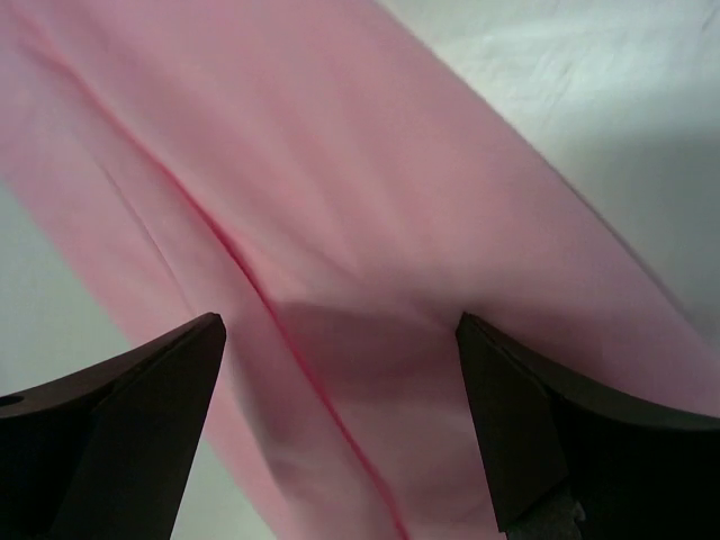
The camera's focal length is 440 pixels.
end effector advance needed to reach the smooth pink cloth at <371, 169> = 0.038m
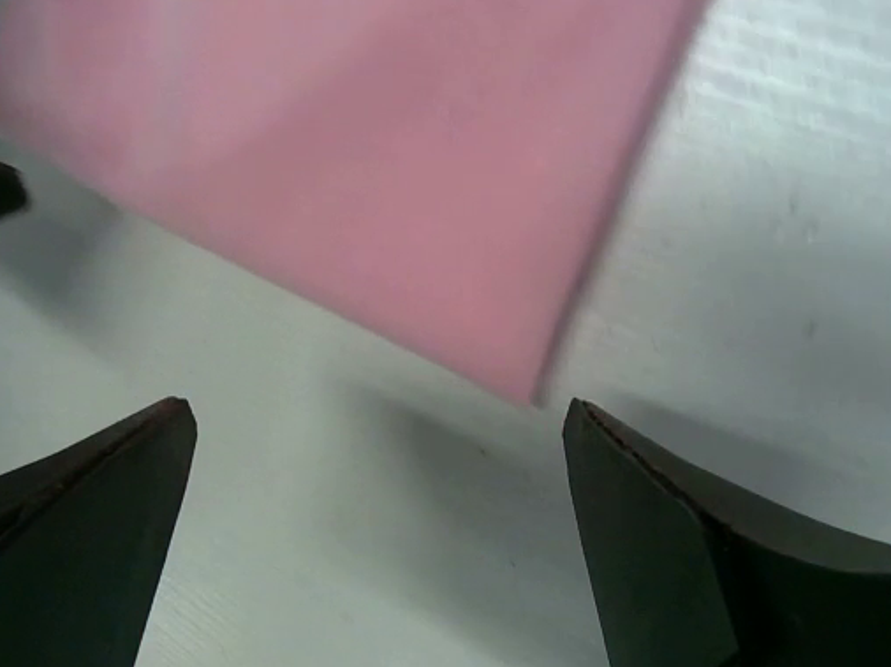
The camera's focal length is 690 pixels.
end effector advance needed to reach the shirt at <356, 102> = 0.095m
